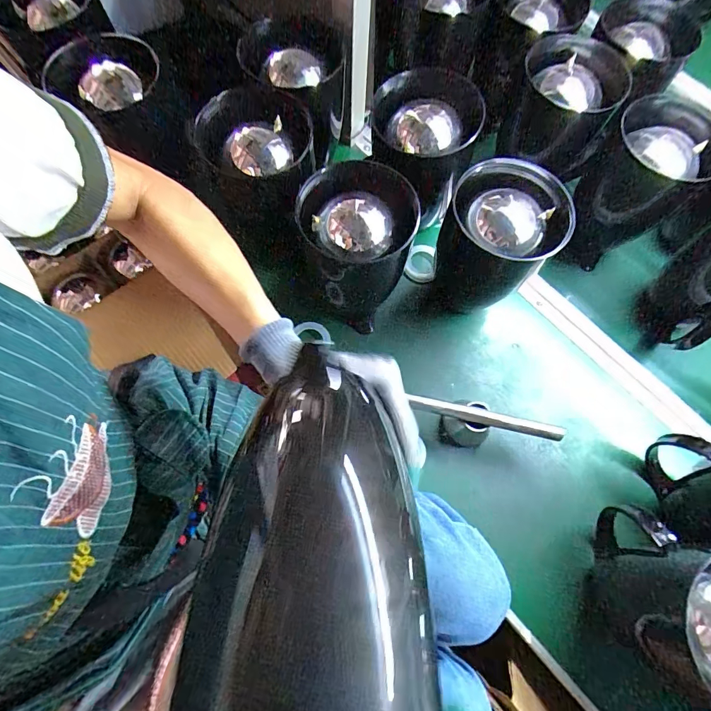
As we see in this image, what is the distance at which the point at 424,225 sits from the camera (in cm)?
62.0

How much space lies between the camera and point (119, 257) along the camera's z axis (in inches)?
26.89

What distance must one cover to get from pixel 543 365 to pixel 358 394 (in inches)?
15.75

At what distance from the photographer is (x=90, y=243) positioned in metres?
0.690

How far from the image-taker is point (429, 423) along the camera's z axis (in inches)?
21.28

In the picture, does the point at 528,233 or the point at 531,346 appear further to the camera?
the point at 531,346

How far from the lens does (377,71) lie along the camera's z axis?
52.3 centimetres

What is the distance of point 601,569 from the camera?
0.499 m

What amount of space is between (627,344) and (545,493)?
0.271 metres

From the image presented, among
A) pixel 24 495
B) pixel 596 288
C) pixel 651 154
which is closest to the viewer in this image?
pixel 24 495

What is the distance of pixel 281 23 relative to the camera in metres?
0.581

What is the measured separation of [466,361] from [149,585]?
447mm

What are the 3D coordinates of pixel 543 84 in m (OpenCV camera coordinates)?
(0.247, -0.356, 0.530)

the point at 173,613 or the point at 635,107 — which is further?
the point at 635,107

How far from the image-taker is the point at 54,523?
0.895 ft

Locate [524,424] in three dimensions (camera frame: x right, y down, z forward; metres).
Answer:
(0.201, 0.082, 0.480)

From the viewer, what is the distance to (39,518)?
0.261m

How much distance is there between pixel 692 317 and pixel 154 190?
666 mm

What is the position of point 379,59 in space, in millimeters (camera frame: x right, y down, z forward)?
(29, -359, 489)

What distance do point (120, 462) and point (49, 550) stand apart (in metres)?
0.092

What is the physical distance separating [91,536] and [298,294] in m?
0.349

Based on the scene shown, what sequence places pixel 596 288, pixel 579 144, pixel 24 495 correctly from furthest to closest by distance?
pixel 596 288 → pixel 579 144 → pixel 24 495

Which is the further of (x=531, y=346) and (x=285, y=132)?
(x=531, y=346)
